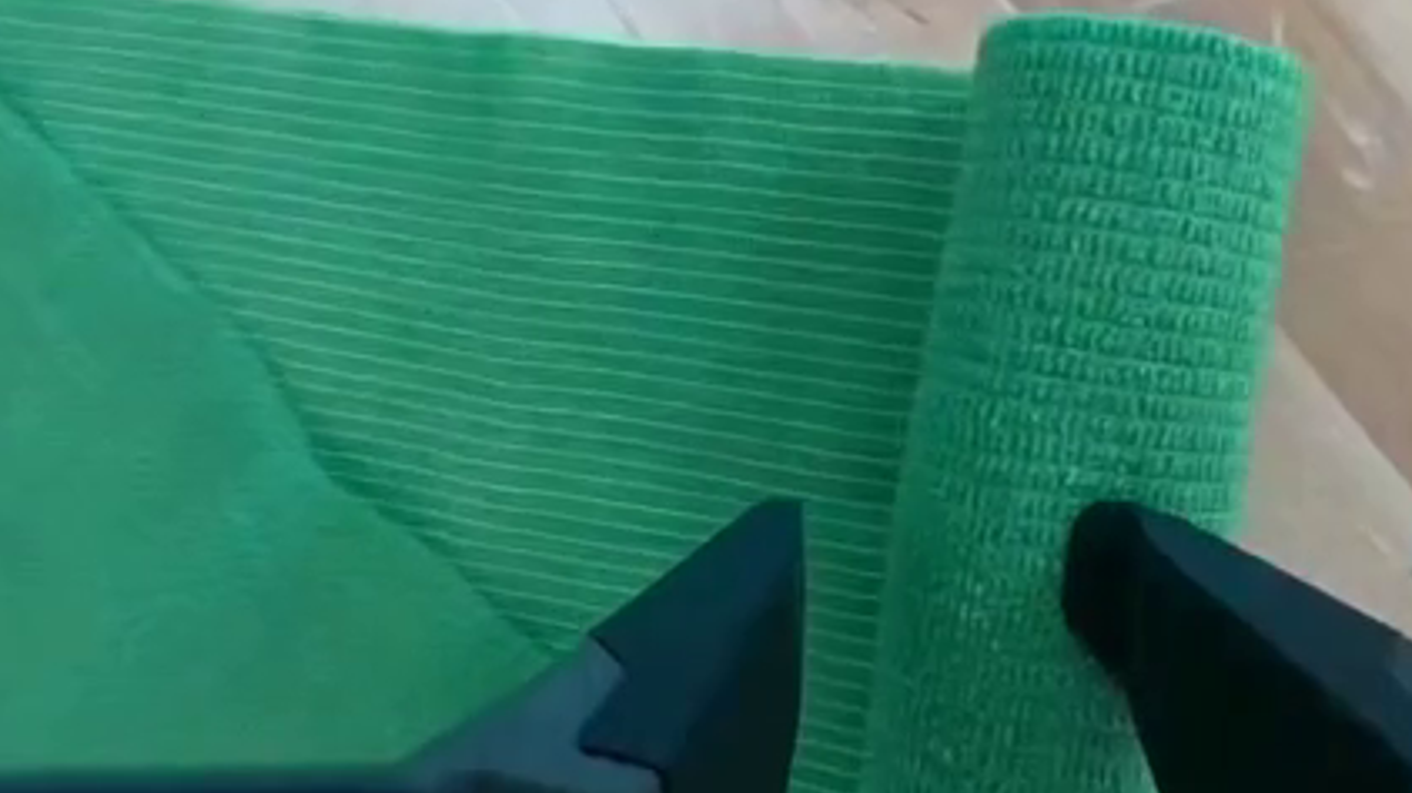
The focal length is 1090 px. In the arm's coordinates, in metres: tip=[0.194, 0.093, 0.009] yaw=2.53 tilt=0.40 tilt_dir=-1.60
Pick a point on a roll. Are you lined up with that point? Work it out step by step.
Roll: at (1065, 453)
Going straight down, the gripper lands at: (972, 541)
Gap right in the image ≈ 0.009 m
Gap up in the image ≈ 0.010 m
Image right, in the arm's axes = (cos(yaw), sin(yaw)) = (cos(2.53), sin(2.53)) = (-0.819, 0.574)
Image up, in the arm's axes = (-sin(yaw), cos(yaw)) = (-0.574, -0.819)
Move = gap right · image right + gap up · image up = 0.009 · (-0.819, 0.574) + 0.010 · (-0.574, -0.819) = (-0.013, -0.003) m
Target = tip + move = (0.194, 0.093) + (-0.013, -0.003) = (0.181, 0.090) m
Length of the move = √((-0.013)² + (-0.003)²) = 0.013 m
Lined up (within 0.02 m)? 0.013 < 0.02, so yes
